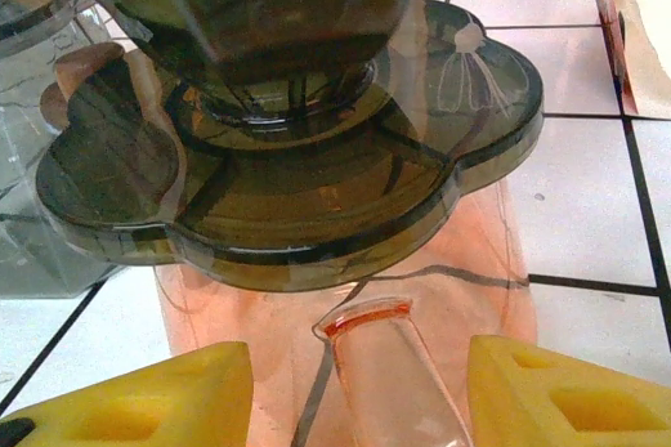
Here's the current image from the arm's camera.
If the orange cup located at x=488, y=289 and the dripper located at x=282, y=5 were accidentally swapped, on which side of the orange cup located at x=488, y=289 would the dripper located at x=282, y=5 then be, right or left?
right

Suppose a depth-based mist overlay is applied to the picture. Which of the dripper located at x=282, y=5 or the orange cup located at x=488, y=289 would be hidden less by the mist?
the dripper

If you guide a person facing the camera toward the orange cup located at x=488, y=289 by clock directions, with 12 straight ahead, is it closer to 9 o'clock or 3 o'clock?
9 o'clock

